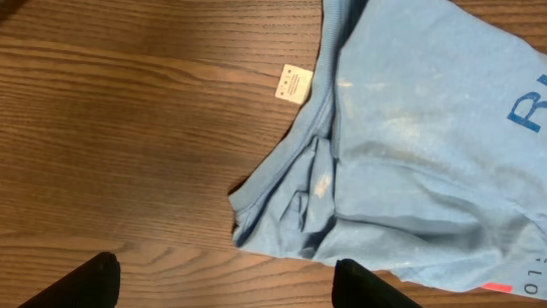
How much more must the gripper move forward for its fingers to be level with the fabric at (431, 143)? 17.4 cm
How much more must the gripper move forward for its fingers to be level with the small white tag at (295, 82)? 18.0 cm
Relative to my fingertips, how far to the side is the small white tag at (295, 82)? 5.1 cm to the right
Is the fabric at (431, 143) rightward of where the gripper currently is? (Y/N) Y
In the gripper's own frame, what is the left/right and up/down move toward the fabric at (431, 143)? 16.8 cm to the right; 3.7 cm down
